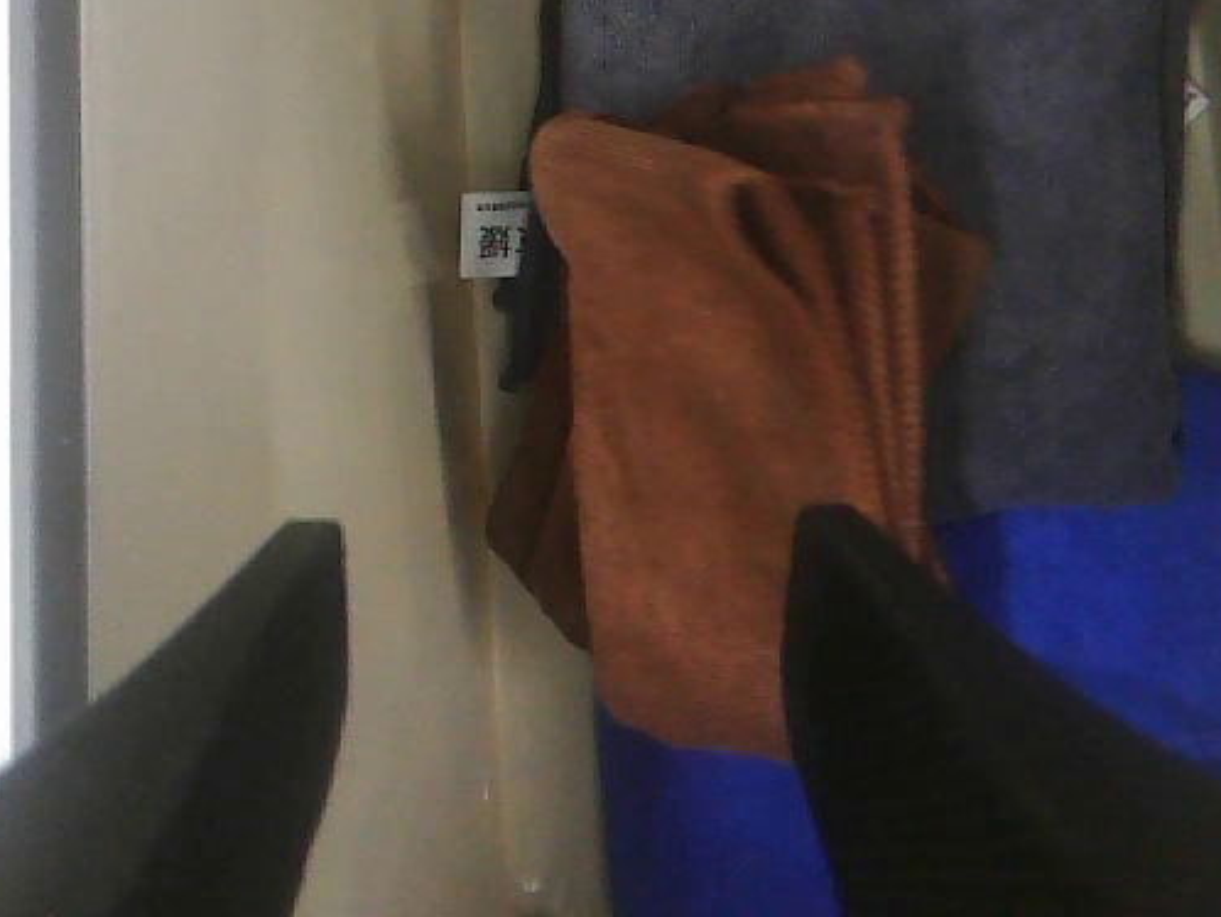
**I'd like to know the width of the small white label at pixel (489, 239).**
2.0 cm

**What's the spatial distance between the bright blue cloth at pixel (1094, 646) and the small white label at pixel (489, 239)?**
19.4 cm

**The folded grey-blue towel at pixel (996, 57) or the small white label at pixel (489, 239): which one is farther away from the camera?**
The small white label

